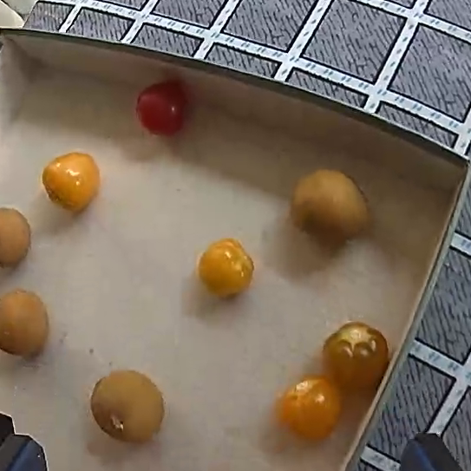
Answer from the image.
(1) Exceeds 4 centimetres in width: the yellow tomato located at (226, 268)? Write 1 for yes and 0 for no.
Solution: 0
(2) How far back from the lens is the red tomato located at (164, 100)? Round it. Don't use digits.
Solution: twenty centimetres
